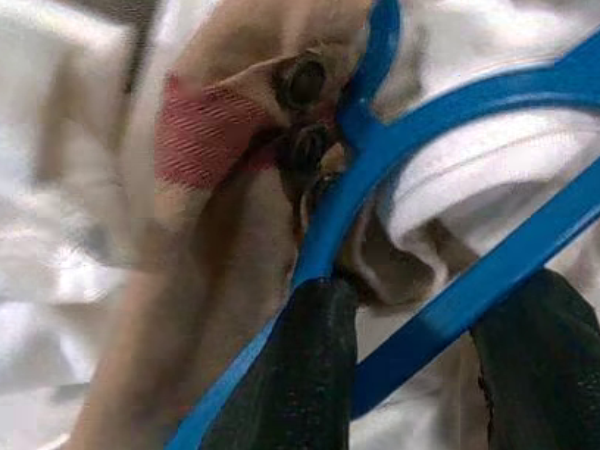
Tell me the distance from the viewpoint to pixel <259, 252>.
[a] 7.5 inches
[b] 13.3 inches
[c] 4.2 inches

[c]

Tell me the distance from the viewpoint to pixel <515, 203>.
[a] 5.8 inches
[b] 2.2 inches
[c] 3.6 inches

[c]

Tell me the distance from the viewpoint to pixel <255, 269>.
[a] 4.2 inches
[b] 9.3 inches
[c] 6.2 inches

[a]

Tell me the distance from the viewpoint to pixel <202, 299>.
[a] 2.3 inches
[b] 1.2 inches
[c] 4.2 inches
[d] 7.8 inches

[c]

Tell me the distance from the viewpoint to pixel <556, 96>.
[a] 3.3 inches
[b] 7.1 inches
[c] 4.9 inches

[a]

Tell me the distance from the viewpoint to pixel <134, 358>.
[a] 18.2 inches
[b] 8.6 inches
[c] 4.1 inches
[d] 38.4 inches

[c]

